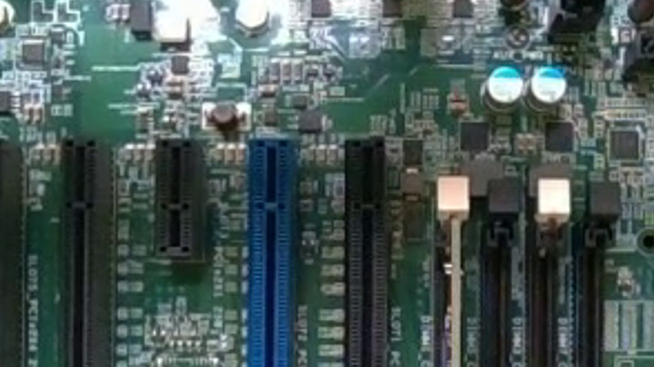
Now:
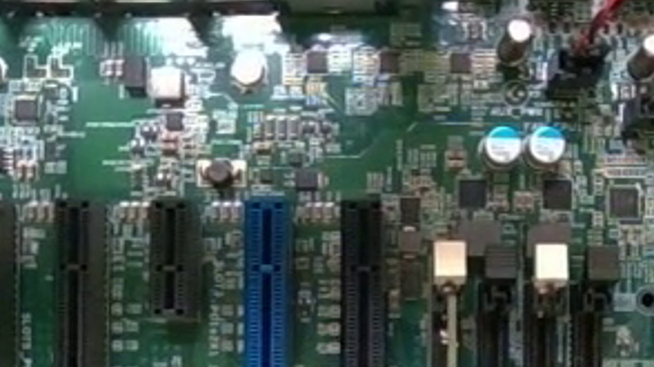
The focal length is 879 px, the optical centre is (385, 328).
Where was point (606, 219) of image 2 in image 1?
[607, 161]
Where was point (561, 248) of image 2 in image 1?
[564, 183]
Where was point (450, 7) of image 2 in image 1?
out of view
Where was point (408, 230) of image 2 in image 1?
[411, 171]
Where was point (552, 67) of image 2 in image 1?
[554, 9]
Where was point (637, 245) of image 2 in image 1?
[638, 187]
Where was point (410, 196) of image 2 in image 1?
[413, 139]
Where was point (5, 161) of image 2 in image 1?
[12, 104]
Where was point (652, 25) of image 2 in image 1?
out of view
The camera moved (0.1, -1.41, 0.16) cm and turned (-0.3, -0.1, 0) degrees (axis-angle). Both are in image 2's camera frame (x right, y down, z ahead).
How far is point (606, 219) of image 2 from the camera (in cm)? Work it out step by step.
Match in image 1: (607, 161)
Lens distortion: small
Without the rotation = (607, 161) rotated by (0.3, 0.1, 0) degrees = (609, 156)
Parallax in y = 156 − 219 = -63 px
Pixels from centre = 156 − 328 = -172 px
Depth = (focal length × move down − pixels from centre × move ahead) ÷ parallax = (879 × (-1.41) − (-172) × 0.16) ÷ (-63) = (-1239.39 − (-27.52)) ÷ (-63) = -1211.87 ÷ (-63) = 19.2 cm
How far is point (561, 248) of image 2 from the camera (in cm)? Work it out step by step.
Match in image 1: (564, 183)
Lens distortion: small
Without the rotation = (564, 183) rotated by (0.3, 0.1, 0) degrees = (566, 178)
Parallax in y = 178 − 248 = -70 px
Pixels from centre = 178 − 328 = -150 px
Depth = (focal length × move down − pixels from centre × move ahead) ÷ parallax = (879 × (-1.41) − (-150) × 0.16) ÷ (-70) = (-1239.39 − (-24)) ÷ (-70) = -1215.39 ÷ (-70) = 17.4 cm
